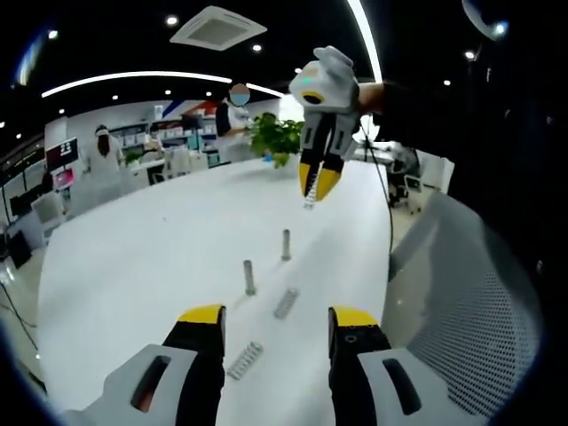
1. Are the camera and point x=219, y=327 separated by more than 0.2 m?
Nope.
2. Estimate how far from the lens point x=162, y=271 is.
0.293 m from the camera.
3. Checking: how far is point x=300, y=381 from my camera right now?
It's about 0.141 m away.
